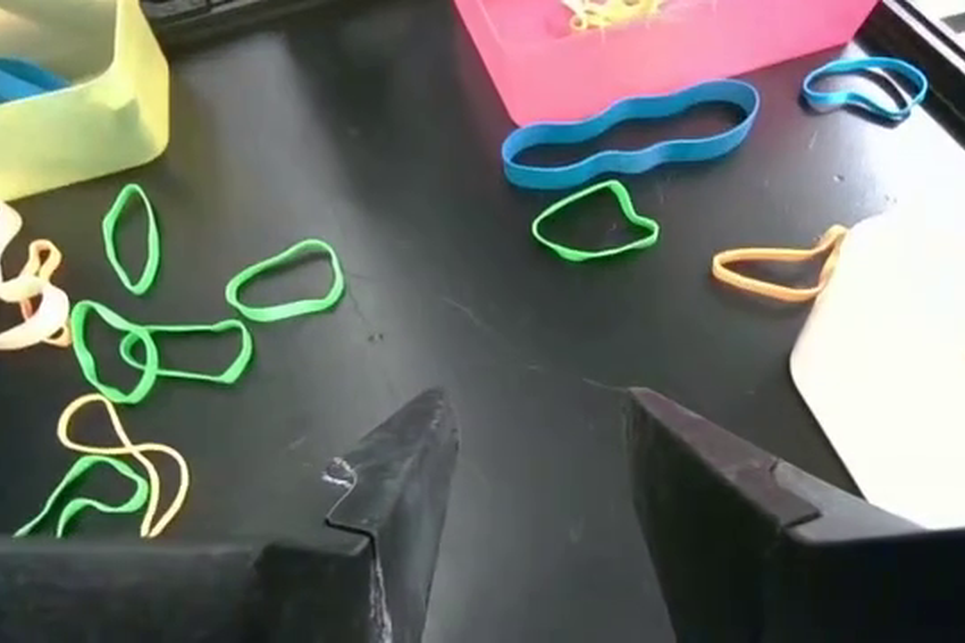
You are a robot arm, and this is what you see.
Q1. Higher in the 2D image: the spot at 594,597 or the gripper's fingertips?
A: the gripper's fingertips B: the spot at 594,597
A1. A: the gripper's fingertips

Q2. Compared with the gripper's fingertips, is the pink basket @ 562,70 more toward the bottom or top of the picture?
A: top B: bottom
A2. A: top

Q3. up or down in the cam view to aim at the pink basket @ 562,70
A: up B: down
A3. A: up

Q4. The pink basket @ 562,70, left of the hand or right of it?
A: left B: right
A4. B: right

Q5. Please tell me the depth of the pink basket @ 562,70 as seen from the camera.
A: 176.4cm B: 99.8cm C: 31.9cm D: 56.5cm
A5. C: 31.9cm

